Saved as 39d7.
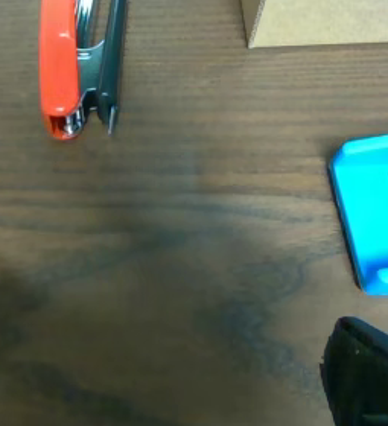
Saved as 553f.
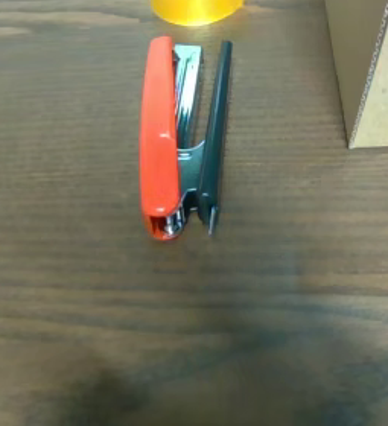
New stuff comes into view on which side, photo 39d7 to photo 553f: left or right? left
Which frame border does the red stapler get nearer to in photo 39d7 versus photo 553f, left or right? left
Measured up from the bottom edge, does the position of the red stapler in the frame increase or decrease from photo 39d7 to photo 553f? decrease
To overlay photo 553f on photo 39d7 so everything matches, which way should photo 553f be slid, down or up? up
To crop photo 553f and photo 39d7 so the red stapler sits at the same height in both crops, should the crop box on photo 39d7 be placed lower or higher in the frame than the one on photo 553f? higher
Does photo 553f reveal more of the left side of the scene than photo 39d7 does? yes
